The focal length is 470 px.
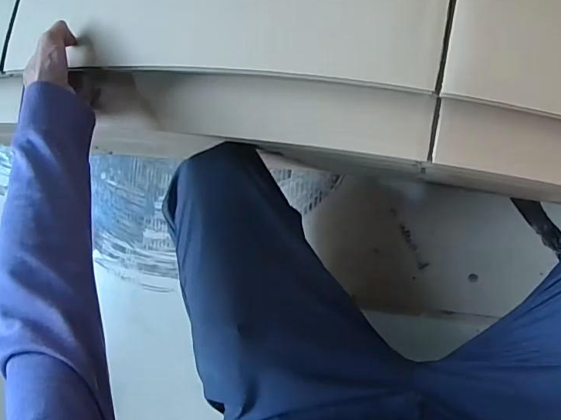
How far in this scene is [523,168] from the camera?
440mm

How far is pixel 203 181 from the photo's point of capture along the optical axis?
537 mm

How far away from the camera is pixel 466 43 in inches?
15.52

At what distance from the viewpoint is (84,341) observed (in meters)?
0.300

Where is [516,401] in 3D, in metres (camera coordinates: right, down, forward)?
(0.222, 0.190, 0.393)

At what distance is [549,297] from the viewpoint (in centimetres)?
44.1

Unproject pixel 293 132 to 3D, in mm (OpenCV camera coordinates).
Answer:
(12, -81, 500)

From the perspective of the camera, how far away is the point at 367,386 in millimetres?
451

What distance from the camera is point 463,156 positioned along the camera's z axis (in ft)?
1.481

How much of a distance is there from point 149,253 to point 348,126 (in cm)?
47.5

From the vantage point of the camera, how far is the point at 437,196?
69.4 cm

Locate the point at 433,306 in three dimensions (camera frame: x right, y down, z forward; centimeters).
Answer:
(23.6, 15.2, 70.2)

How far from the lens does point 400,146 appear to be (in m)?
0.465
